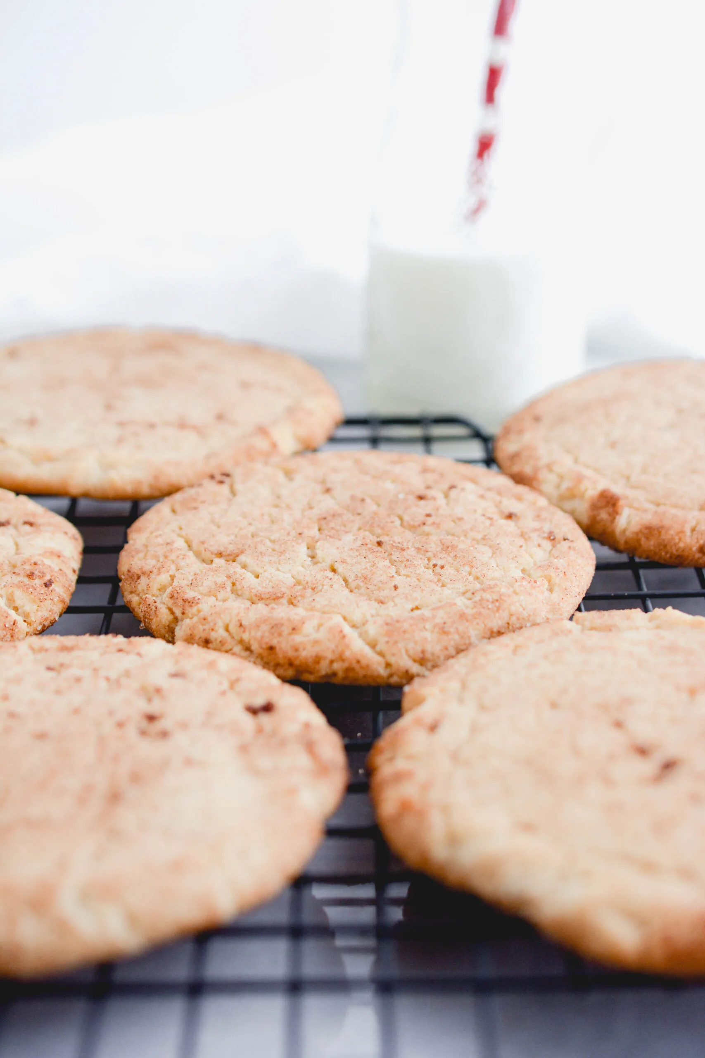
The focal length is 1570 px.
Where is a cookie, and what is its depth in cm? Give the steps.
Position in the image: (351, 562)
Endpoints: (118, 570), (592, 558)
Size in the image = sqrt((592 - 118)^2 + (570 - 558)^2) = 474 px
True size: about 8.4 cm
Depth = focal length * true size / size in the image = 1570 * 8.4 / 474 = 27.8 cm
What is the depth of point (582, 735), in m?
0.23
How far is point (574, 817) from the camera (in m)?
0.22
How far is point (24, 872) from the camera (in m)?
0.21
